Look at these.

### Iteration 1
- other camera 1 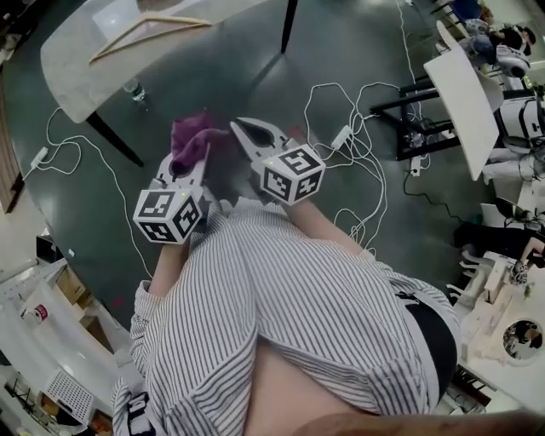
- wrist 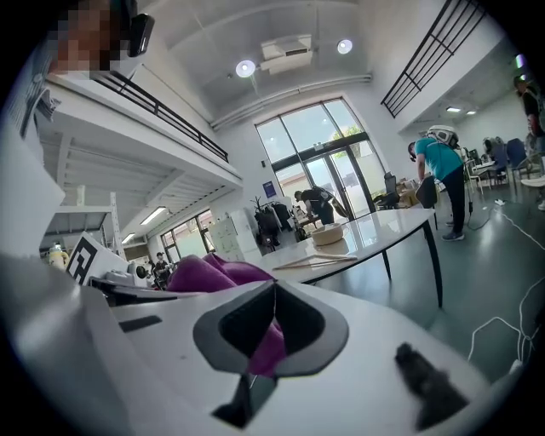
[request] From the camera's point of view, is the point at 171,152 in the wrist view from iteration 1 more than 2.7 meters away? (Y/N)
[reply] N.
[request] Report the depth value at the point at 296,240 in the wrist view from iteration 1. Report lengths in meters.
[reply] About 3.66 meters.

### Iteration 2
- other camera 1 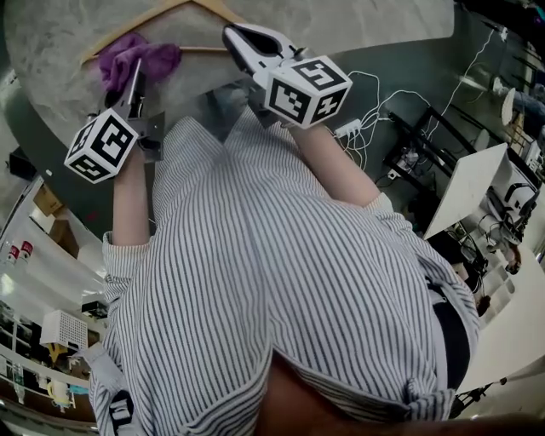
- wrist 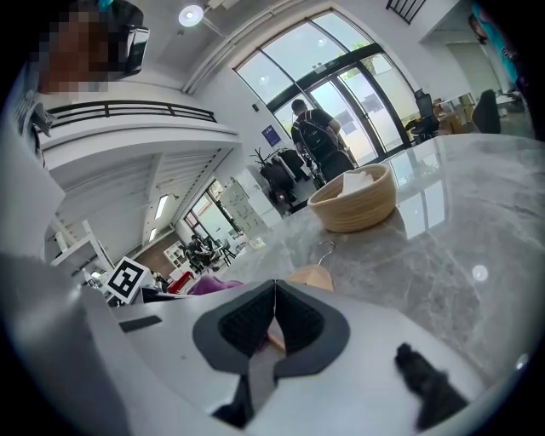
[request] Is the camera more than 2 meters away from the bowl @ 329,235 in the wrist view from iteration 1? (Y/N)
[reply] N.
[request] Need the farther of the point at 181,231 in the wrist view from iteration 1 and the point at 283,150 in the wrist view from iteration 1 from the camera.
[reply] The point at 181,231 in the wrist view from iteration 1.

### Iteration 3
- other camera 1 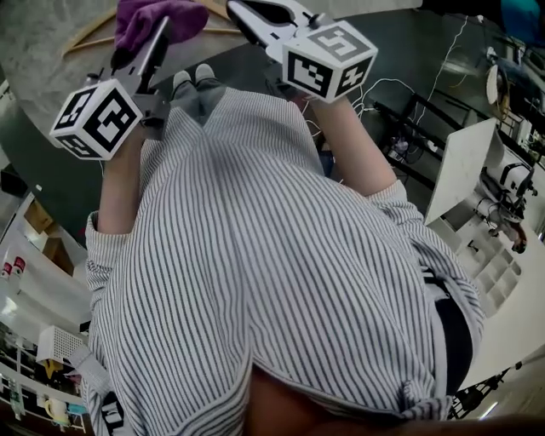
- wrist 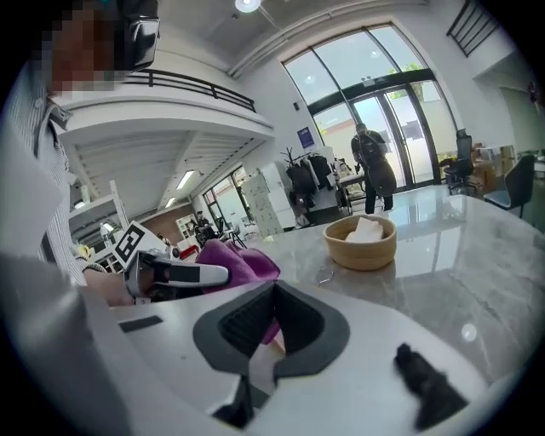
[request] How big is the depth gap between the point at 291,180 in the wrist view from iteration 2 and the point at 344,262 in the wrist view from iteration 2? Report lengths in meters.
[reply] About 2.49 meters.
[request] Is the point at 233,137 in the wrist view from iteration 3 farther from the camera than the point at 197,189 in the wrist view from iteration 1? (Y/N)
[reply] N.
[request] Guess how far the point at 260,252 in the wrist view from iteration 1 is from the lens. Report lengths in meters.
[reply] About 3.41 meters.
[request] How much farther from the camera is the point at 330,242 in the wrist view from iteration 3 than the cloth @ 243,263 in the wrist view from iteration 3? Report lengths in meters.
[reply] About 0.18 meters.
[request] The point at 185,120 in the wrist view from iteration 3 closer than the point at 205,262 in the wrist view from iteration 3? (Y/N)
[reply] N.
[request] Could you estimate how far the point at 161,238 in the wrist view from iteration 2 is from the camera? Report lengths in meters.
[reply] About 4.44 meters.
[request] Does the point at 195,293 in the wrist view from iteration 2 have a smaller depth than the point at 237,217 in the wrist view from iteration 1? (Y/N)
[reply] Y.
